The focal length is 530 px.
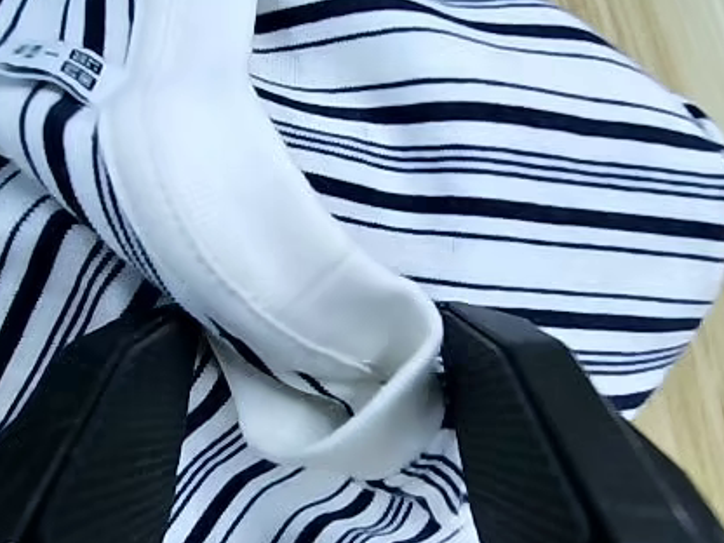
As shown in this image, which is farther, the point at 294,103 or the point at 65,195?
the point at 294,103

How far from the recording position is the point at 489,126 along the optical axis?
0.357 ft

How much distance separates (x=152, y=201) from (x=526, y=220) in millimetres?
74

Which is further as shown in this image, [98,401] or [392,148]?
[392,148]

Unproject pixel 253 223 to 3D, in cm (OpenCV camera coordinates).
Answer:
(-1.7, -0.7, 8.0)

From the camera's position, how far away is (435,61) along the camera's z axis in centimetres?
10.8

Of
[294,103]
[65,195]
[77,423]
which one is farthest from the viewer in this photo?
[294,103]

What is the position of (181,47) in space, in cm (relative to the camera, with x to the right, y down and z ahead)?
(-3.0, -3.7, 8.7)

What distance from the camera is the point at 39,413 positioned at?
0.192 feet

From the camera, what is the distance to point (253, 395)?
94 millimetres

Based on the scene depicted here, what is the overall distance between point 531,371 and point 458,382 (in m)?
0.020

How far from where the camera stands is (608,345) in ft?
0.384

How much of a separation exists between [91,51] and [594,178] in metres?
0.099

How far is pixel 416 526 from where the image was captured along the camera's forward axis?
112 mm

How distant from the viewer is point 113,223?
0.261 ft

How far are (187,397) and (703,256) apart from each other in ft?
0.366

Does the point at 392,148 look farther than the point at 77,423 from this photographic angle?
Yes

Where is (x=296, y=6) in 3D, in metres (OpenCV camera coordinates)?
(-0.013, -0.053, 0.107)

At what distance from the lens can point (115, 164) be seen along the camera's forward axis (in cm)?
7.7

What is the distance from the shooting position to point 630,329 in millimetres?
118

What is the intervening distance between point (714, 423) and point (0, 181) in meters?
0.176

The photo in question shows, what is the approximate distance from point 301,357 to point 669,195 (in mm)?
87

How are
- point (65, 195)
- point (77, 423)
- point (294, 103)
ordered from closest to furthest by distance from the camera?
point (77, 423)
point (65, 195)
point (294, 103)
